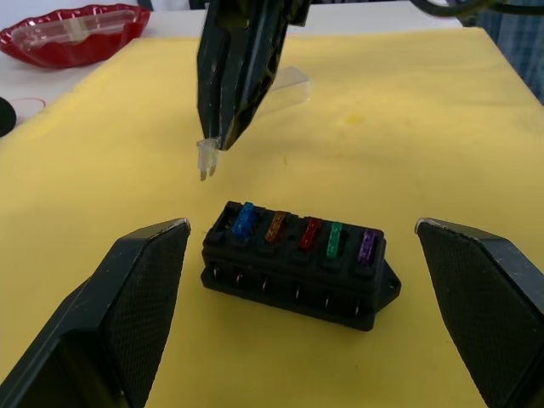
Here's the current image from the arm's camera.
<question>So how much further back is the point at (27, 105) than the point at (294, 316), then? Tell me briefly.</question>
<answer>About 25.1 centimetres further away.</answer>
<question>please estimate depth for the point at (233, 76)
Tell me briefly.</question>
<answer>Approximately 14.8 centimetres.</answer>
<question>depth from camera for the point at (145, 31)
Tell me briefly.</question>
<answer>Approximately 61.9 centimetres.</answer>
